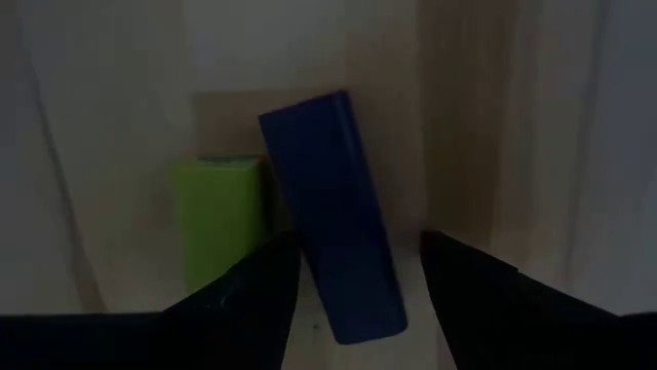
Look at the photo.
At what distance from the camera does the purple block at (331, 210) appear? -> 98 millimetres
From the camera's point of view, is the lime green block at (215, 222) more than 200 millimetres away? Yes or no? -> No
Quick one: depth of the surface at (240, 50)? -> 96 millimetres
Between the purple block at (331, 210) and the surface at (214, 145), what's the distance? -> 42 millimetres
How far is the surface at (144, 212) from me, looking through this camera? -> 112 millimetres
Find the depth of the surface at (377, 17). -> 92 millimetres
